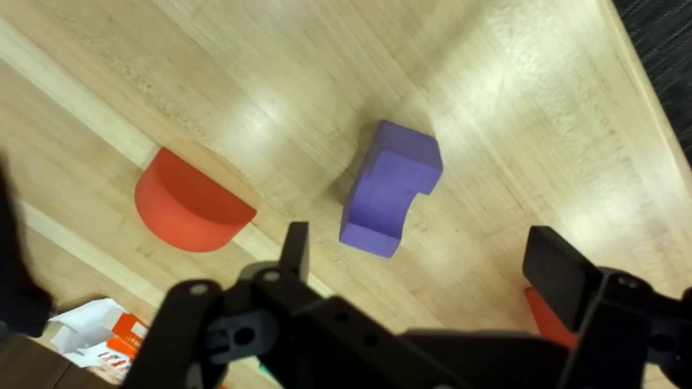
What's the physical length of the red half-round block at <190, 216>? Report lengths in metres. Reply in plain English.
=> 0.074 m end to end.
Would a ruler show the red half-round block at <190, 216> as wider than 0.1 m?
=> Nope
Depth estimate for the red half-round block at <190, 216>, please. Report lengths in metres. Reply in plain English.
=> Around 0.254 m.
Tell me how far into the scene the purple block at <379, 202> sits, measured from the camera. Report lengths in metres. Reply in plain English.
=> Estimated at 0.243 m.
